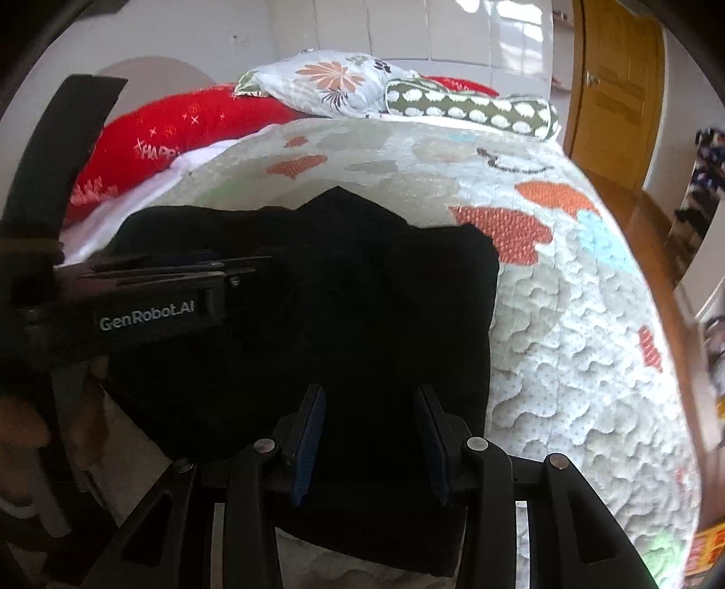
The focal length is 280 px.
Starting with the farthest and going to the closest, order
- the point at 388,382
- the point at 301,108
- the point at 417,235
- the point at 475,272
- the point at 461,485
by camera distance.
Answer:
1. the point at 301,108
2. the point at 417,235
3. the point at 475,272
4. the point at 388,382
5. the point at 461,485

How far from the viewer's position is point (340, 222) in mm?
196

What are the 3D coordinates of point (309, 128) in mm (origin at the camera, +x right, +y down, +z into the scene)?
(-116, -408, 480)

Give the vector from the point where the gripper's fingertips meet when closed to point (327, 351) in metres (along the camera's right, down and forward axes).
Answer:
(-0.020, -0.021, 0.009)

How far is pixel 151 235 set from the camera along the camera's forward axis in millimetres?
196

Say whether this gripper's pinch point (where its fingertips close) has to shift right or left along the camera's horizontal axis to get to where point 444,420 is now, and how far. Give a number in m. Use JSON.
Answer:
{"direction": "right", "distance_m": 0.026}

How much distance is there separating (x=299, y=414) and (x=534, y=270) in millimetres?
185

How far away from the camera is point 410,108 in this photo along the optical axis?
0.503 metres

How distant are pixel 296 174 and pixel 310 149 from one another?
0.376ft

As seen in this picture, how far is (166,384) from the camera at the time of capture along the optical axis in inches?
5.14

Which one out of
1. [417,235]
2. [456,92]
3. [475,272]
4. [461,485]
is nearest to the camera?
[461,485]

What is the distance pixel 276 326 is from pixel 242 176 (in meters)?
0.340

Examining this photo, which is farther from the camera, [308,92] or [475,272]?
[308,92]

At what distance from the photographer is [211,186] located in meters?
0.356

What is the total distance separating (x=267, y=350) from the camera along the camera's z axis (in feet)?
0.461

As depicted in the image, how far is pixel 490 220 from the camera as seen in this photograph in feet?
0.707

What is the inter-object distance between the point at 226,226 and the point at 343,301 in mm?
137

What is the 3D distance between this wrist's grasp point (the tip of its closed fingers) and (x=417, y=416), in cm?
3.1

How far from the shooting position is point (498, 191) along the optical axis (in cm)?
24.7

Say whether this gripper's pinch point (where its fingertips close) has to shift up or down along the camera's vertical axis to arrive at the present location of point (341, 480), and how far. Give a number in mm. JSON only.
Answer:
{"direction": "down", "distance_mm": 31}

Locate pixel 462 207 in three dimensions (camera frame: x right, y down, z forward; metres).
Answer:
(0.091, -0.105, 0.231)

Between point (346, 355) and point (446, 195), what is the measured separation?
0.201 m

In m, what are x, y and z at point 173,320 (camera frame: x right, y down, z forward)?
(-0.063, -0.001, 0.077)

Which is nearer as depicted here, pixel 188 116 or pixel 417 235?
pixel 417 235

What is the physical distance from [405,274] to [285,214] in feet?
0.394

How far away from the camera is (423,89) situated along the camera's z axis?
18.37 inches

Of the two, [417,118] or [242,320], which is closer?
[242,320]
